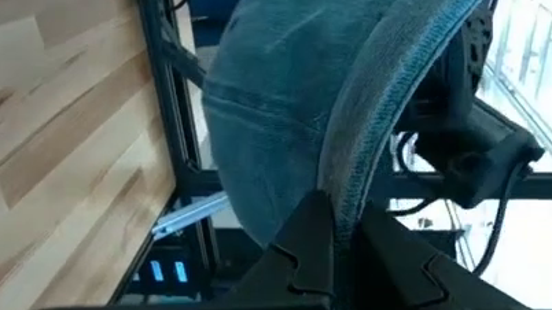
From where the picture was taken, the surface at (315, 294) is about 6.0 cm away.
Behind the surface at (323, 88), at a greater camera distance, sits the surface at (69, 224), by 33.3 cm.
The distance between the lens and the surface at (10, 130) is 38.0 cm.
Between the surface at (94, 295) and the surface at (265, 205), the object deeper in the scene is the surface at (94, 295).
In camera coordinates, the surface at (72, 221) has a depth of 46.7 cm.
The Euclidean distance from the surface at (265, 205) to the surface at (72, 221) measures 38.7 cm.
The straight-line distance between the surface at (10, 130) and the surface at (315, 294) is 39.2 cm.
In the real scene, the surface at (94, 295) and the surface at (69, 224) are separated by 9.8 cm, point to point.
